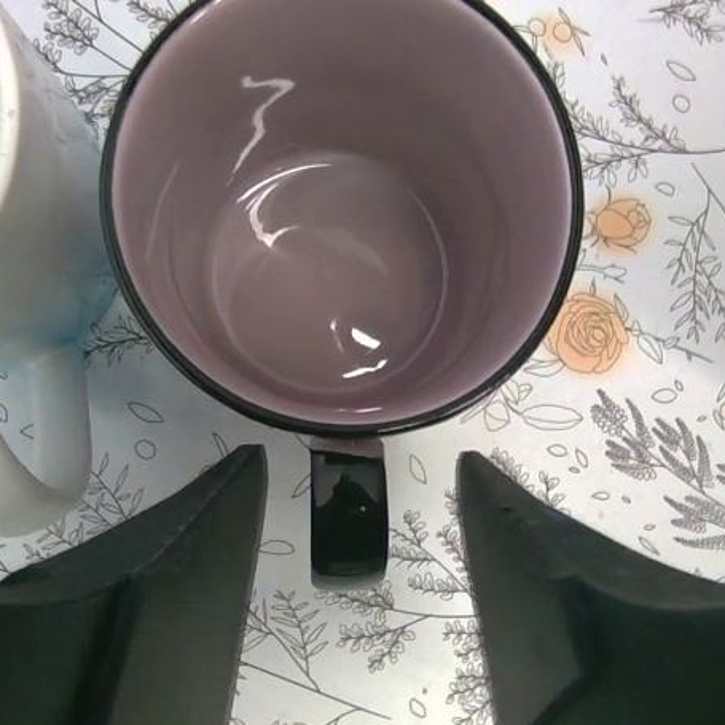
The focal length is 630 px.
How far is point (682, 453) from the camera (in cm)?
21.0
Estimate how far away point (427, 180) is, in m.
0.158
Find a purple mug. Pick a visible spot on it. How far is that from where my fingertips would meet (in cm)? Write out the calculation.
Where the fingertips would meet: pixel (359, 464), depth ≈ 14.9 cm
Purple mug: pixel (343, 190), depth ≈ 16.5 cm
Ahead = object depth − fingertip depth = 16.5 − 14.9 = 1.6 cm
Right of the fingertips ≈ -0.4 cm
Down from the fingertips ≈ -7.0 cm
Distance = √(ahead² + right² + down²) = √(1.6² + (-0.4)² + (-7.0)²) = 7.2 cm
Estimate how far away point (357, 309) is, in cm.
17.0
